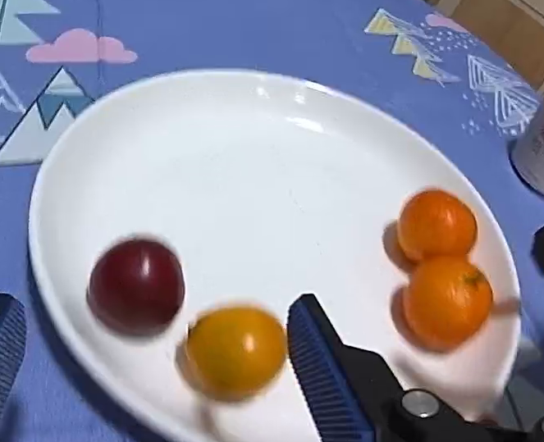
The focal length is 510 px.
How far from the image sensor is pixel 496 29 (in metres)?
1.236

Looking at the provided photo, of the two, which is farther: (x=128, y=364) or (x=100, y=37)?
(x=100, y=37)

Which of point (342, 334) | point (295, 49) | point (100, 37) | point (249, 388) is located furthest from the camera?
point (295, 49)

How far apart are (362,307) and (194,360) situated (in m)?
0.104

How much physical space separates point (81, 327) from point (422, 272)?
0.157 metres

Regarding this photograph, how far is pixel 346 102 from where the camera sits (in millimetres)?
334

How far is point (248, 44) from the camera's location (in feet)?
1.386

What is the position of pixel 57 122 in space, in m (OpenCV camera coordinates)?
(-0.134, -0.062, 0.295)

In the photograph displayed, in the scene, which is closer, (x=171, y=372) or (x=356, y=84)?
(x=171, y=372)

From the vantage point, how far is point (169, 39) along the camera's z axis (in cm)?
39.7

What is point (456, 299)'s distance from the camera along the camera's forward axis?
0.223 metres

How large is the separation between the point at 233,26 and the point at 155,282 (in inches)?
12.59

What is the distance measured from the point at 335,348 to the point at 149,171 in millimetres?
198

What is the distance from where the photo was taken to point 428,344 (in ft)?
0.770

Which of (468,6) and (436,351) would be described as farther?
(468,6)

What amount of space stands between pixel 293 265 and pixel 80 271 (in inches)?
4.27

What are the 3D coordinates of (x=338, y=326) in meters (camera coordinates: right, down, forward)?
(0.034, 0.051, 0.243)

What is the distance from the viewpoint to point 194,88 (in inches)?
11.98

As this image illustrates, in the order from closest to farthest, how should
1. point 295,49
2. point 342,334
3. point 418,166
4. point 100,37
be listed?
point 342,334, point 418,166, point 100,37, point 295,49

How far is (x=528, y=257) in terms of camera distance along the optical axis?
13.09 inches

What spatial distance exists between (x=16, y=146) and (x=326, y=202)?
0.189m

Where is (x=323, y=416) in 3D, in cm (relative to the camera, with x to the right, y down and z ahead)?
(1.2, 3.8, 9.4)

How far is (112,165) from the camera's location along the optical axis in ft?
0.845
